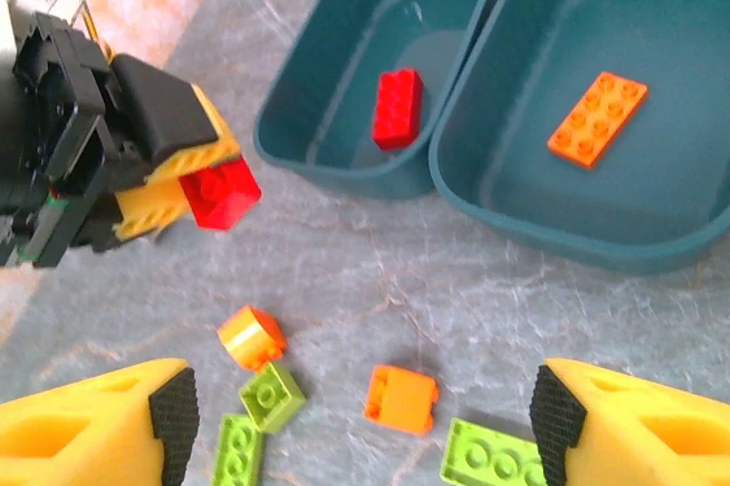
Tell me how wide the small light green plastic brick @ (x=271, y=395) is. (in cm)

about 3.6 cm

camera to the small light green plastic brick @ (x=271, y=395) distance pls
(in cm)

about 34.2 cm

